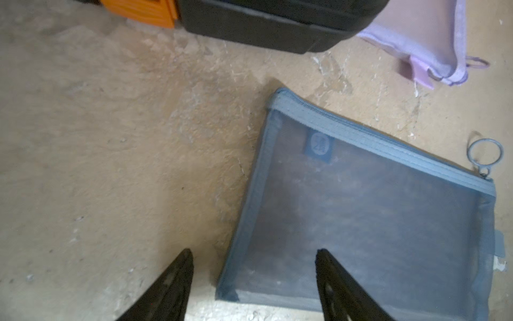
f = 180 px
Prompt: Given the wrist camera frame, should the end effector be moved up or down to point directly at the purple pencil pouch?
Response: up

Prompt: Which way is the purple pencil pouch from the fingertips, left or right, and how far, in inches? A rough figure will do. Leave out the unit. Use signs: + is right.
Response: 5

Prompt: What's the camera depth reading for the purple pencil pouch, in inches? A rough figure will do. Leave out the unit.
Response: 6

